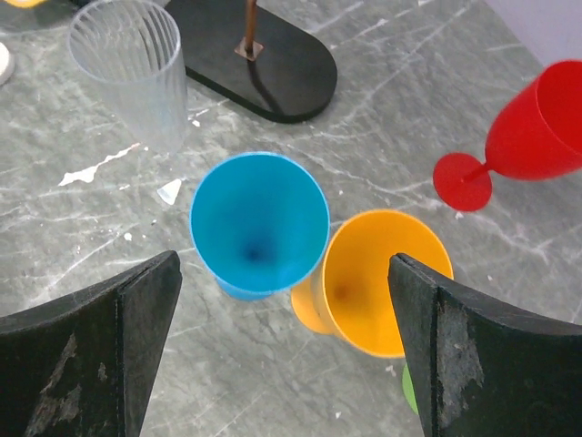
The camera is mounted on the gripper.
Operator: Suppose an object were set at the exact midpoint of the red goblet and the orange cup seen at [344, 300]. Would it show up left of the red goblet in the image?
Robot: yes
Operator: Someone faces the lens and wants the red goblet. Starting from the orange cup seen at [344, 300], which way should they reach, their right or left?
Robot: left
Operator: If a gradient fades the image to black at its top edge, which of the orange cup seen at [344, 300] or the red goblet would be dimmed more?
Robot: the red goblet
